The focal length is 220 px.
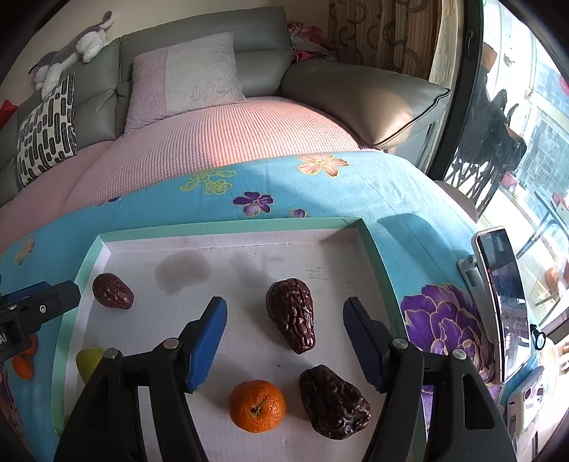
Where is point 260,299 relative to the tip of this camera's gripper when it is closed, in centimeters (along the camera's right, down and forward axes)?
(-2.0, 0.9, 4.8)

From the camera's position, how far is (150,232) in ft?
0.634

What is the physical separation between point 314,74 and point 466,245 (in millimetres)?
688

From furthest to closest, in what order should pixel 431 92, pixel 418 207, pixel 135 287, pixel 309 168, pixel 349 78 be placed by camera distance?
pixel 349 78 → pixel 431 92 → pixel 309 168 → pixel 418 207 → pixel 135 287

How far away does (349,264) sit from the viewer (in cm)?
20.0

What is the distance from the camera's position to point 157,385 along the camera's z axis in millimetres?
49

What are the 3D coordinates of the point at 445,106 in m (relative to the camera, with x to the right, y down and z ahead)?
(0.421, -0.359, 0.360)

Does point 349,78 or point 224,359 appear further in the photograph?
point 349,78

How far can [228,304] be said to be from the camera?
17.3 centimetres

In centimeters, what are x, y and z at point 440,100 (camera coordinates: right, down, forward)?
(39.5, -36.1, 34.8)

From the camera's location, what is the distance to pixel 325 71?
21.44 inches

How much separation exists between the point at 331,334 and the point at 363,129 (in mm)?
440

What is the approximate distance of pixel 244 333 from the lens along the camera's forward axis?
157 mm

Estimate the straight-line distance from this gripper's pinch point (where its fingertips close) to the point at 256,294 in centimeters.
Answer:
5.6

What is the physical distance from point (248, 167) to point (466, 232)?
1.114ft

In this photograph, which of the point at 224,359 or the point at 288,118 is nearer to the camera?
the point at 224,359

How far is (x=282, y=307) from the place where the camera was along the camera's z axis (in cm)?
14.5

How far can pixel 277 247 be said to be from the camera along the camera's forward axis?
0.213 metres

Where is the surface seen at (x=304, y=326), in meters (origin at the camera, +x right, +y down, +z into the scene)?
(0.014, 0.056, 0.141)

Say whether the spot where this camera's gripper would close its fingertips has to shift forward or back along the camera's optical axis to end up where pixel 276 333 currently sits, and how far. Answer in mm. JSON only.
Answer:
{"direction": "forward", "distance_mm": 29}

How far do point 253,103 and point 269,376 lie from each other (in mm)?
664

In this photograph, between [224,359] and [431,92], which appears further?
[431,92]

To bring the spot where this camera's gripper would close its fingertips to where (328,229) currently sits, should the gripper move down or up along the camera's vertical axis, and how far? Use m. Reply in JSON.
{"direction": "up", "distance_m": 0.051}

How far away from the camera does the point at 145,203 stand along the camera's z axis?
26.0 centimetres

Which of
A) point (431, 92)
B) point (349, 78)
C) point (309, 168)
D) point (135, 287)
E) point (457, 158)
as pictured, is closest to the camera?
point (135, 287)

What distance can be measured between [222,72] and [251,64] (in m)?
0.211

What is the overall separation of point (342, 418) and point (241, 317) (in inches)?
4.27
